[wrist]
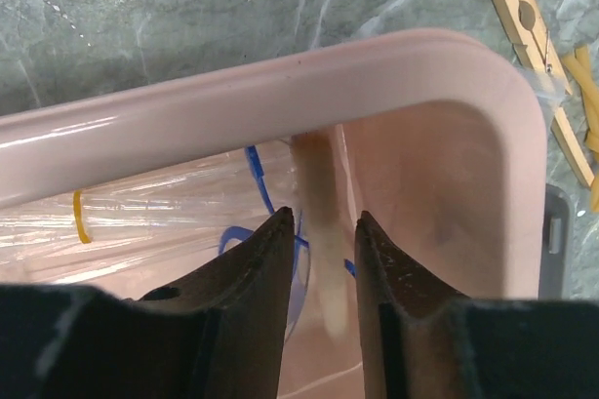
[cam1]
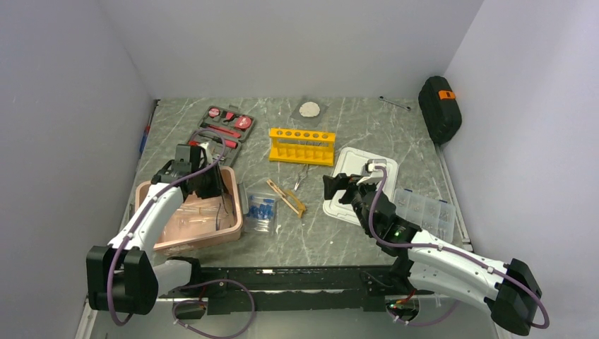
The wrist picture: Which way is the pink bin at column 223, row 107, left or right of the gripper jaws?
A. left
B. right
A.
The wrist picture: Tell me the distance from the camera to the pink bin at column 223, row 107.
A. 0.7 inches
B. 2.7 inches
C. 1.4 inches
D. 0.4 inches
B.
